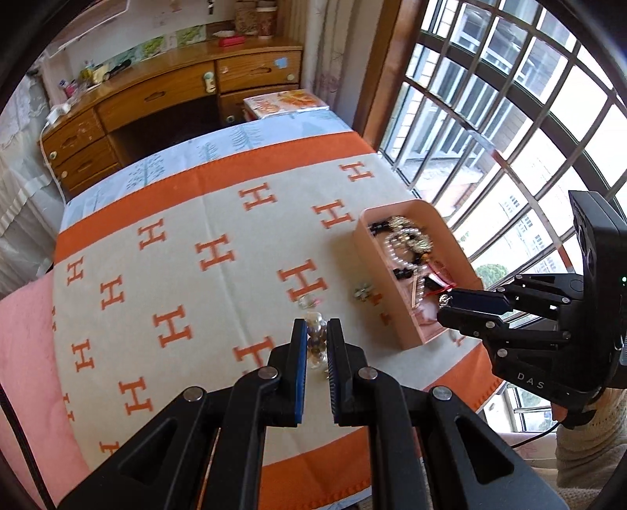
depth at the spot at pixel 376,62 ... 22.6 in
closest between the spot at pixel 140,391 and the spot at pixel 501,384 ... the spot at pixel 140,391
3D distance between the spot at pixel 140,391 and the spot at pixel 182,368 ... 2.9 in
